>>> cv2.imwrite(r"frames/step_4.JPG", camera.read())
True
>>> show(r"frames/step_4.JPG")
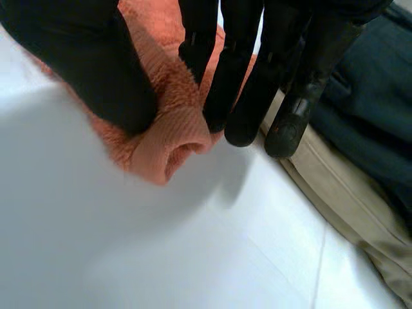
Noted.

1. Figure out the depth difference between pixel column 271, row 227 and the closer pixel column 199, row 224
by 2.9 centimetres
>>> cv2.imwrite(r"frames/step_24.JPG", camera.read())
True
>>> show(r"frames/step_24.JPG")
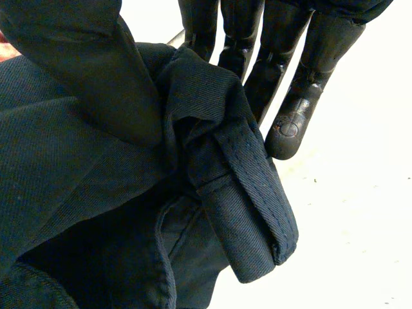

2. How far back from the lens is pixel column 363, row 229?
Estimated at 53.8 centimetres.
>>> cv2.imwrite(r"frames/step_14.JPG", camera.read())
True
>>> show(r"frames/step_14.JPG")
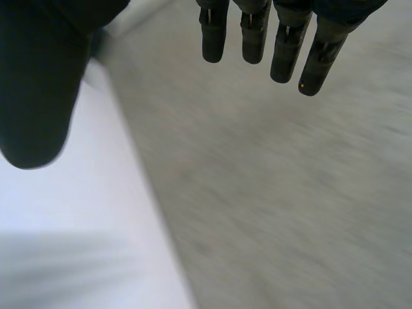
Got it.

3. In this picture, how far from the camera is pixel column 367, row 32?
Roughly 61.5 centimetres from the viewpoint.
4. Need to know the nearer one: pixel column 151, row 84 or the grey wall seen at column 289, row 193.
That would be the grey wall seen at column 289, row 193.
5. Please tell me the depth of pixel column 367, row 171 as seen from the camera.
Around 53.3 centimetres.
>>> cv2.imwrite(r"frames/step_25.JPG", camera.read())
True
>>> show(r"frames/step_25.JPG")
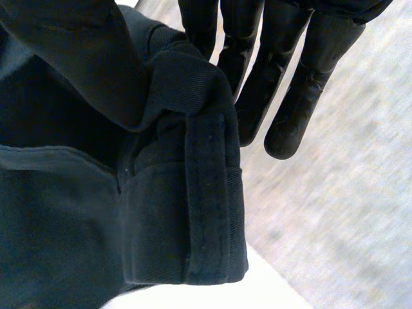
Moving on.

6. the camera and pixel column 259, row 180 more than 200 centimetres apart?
no
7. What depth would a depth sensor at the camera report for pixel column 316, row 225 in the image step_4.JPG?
I'd say 18.0 centimetres.
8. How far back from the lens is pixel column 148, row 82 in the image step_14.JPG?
It's roughly 78.8 centimetres from the lens.
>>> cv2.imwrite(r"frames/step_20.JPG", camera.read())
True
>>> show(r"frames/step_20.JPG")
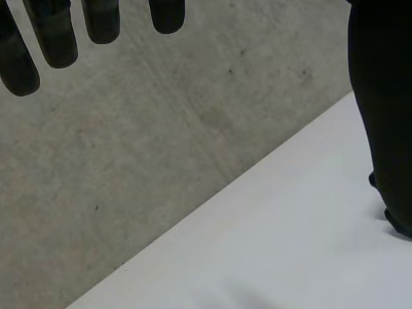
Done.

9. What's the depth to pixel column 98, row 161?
Its depth is about 62.4 centimetres.
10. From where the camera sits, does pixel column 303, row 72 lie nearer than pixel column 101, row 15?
no
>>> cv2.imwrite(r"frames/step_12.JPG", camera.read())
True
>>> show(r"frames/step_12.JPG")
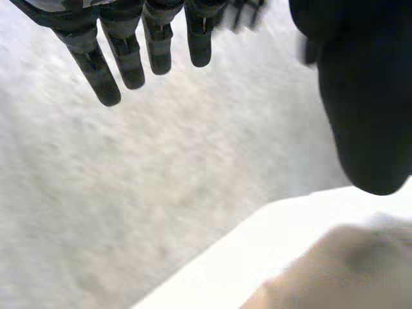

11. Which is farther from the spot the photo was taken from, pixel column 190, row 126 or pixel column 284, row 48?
That would be pixel column 284, row 48.
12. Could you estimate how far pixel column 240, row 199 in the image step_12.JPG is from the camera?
Depth: 85.0 centimetres.
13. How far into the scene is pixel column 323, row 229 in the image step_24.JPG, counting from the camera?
The depth is 56.3 centimetres.
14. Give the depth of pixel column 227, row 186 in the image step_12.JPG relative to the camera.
That's 83.6 centimetres.
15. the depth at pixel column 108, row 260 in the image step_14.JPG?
Close to 39.3 centimetres.
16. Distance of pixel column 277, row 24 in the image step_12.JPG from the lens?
Its depth is about 127.9 centimetres.
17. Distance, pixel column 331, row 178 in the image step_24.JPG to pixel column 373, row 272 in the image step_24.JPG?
Straight line: 20.3 centimetres.
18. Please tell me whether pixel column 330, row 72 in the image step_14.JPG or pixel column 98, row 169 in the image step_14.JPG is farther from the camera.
Looks like pixel column 330, row 72 in the image step_14.JPG.
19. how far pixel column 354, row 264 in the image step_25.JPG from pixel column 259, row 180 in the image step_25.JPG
The distance is about 27.2 centimetres.
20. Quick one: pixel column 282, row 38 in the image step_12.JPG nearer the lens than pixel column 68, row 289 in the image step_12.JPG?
no
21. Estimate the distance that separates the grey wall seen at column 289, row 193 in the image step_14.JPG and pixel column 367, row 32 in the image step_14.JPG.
My estimate is 44.2 centimetres.
